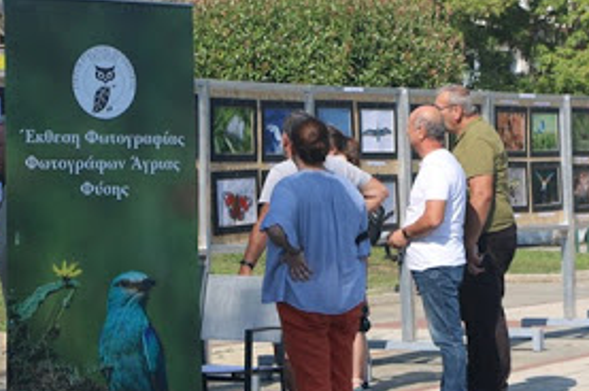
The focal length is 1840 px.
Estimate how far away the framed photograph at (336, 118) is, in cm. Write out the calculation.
Edge pixels: (314, 113), (353, 113)
True size ≈ 28.9 cm
Apparent size = 353 − 314 = 39 px
Distance = focal length × true size / apparent size = 1840 × 28.9 / 39 = 1363.5 cm
